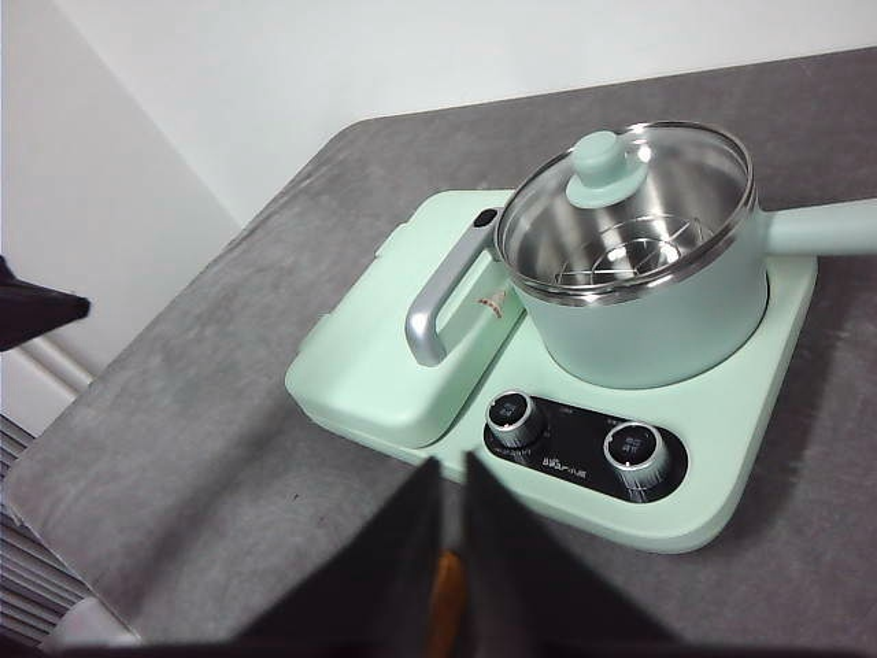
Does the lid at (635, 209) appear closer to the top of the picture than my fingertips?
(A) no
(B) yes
(B)

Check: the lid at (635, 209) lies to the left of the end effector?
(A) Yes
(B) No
(B)

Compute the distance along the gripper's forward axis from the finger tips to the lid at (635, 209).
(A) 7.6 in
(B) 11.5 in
(B)

